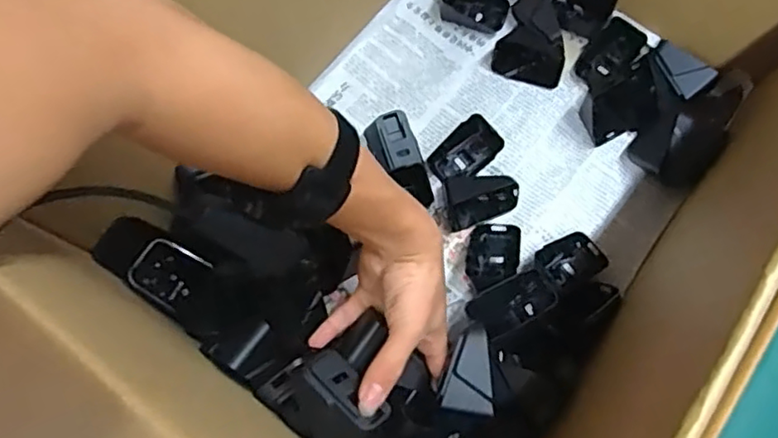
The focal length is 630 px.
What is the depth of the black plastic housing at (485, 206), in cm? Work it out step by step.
Edge pixels: (444, 201), (518, 201)
Physical size ≈ 7.3 cm
Apparent size = 518 - 444 = 74 px
Depth = focal length * physical size / apparent size = 630 * 7.3 / 74 = 62.1 cm
